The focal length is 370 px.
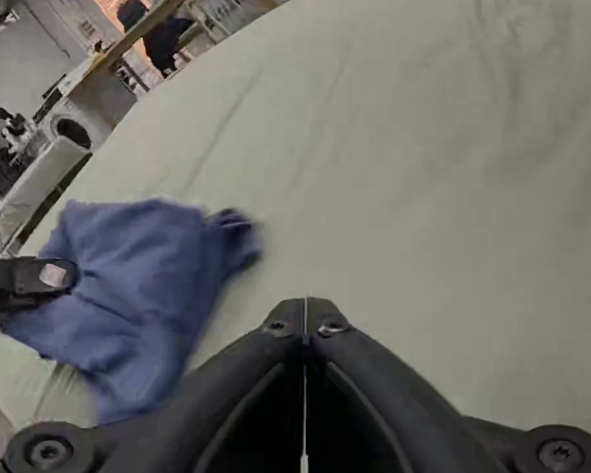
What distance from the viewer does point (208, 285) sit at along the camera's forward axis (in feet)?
0.930

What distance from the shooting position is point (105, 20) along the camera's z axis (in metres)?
6.387

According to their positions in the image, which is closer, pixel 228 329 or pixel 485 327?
pixel 485 327

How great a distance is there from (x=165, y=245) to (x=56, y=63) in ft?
27.381

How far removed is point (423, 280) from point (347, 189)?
104mm

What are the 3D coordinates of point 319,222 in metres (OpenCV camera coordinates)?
(0.017, -0.010, 0.269)

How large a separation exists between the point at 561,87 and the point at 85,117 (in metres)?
2.979

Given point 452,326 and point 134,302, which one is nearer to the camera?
point 452,326

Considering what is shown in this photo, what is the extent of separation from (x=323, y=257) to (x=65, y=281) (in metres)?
0.232

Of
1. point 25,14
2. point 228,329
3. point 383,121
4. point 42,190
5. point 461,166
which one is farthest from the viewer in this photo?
point 25,14

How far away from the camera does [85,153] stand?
2001 millimetres

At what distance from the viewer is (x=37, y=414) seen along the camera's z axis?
32.8 centimetres

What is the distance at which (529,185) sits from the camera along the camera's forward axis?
0.585 ft

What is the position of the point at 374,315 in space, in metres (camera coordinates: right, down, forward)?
(0.042, 0.044, 0.198)

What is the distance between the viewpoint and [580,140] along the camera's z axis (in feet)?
0.549

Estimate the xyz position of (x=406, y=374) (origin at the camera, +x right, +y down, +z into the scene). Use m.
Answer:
(0.026, 0.035, 0.085)

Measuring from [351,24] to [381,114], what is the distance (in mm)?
281

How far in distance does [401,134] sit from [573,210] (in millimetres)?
148

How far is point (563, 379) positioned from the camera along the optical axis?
0.399 feet

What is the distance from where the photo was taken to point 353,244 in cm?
23.7

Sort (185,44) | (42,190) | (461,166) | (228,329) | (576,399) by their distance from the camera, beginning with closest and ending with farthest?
1. (576,399)
2. (461,166)
3. (228,329)
4. (42,190)
5. (185,44)

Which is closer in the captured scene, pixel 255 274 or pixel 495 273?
pixel 495 273

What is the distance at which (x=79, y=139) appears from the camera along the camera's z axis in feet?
8.586
